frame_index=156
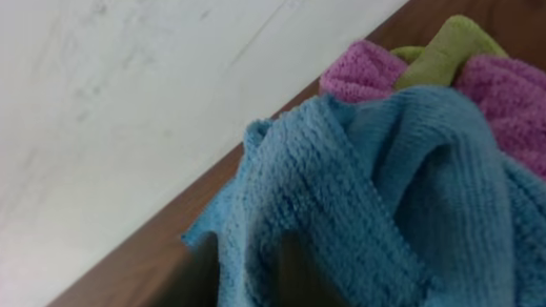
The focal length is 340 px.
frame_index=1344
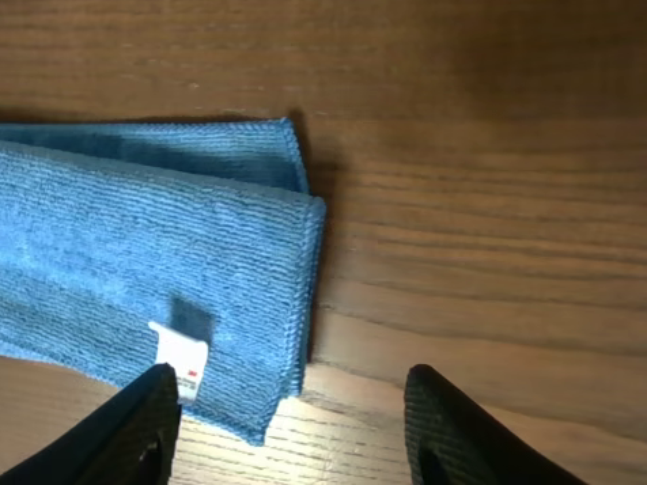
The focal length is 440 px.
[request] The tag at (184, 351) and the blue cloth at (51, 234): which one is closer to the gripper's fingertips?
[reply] tag
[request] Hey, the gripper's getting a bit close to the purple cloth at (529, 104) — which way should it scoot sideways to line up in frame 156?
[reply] right
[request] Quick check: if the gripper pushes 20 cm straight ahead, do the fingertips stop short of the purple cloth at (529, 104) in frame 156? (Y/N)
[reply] N
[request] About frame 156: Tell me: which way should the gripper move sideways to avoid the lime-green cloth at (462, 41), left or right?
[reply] left
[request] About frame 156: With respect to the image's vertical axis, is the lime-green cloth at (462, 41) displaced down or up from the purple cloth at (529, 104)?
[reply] up
